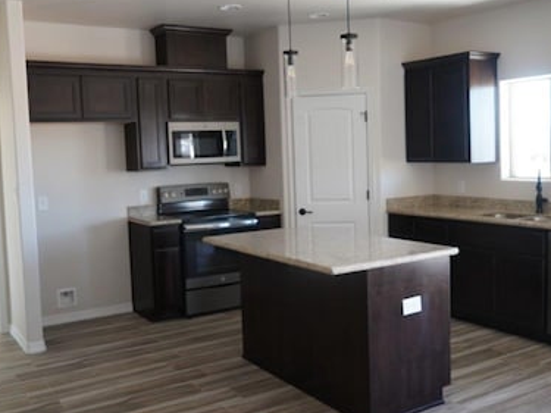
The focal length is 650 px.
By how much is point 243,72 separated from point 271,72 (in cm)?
28

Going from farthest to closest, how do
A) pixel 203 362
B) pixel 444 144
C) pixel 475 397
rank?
pixel 444 144
pixel 203 362
pixel 475 397

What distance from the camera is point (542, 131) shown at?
5456 mm

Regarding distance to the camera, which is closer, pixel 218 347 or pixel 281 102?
pixel 218 347

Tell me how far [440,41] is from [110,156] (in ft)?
11.2

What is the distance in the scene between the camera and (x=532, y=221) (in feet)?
15.8

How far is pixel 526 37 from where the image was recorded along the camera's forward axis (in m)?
5.41

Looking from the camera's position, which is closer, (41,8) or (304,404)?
(304,404)

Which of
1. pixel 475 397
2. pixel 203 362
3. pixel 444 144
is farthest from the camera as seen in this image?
pixel 444 144

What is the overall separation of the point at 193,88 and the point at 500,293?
3.39 m

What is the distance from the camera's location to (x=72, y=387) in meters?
4.38

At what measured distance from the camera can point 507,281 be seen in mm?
4985

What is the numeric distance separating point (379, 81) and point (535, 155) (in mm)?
1577

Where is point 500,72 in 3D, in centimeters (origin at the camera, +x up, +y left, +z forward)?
(120, -202, 570)

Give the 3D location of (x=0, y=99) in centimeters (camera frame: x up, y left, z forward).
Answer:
(89, 228, 547)

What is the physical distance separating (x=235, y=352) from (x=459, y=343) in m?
1.71

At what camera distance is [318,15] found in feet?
19.1

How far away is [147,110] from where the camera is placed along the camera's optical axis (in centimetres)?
604

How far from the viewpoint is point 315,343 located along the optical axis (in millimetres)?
3892

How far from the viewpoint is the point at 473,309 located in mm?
5359

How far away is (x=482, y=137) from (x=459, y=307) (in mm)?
1524

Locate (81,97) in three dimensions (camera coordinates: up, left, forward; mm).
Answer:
(956, 1698, 5753)

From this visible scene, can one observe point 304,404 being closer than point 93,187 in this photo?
Yes
